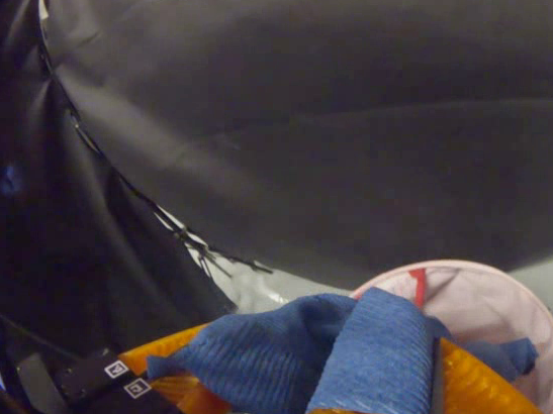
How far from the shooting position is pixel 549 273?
66.6 centimetres

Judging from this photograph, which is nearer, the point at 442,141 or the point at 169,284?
the point at 442,141

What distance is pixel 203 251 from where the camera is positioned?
0.98 m

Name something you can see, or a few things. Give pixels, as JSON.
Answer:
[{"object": "round pale pink laundry hamper", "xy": [515, 308]}, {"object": "blue garment", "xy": [338, 353]}]

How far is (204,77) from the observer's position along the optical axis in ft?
1.58

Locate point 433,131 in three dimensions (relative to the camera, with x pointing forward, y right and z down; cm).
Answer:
(42.1, 22.2, -13.0)

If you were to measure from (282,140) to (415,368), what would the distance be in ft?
1.55

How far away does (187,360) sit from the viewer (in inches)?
5.58

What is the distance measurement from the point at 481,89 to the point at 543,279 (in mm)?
734

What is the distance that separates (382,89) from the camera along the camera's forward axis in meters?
0.40

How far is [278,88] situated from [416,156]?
0.817 ft

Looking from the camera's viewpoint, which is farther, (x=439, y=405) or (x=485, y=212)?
(x=485, y=212)

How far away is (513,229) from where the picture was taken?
0.56 m

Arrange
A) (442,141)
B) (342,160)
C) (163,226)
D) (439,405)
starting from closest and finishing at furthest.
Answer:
(439,405) → (442,141) → (342,160) → (163,226)

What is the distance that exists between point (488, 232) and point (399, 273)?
313mm

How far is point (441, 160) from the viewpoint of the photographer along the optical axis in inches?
17.96

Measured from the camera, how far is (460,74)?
33.8cm

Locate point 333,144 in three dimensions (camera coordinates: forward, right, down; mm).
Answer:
(503, 87, -112)
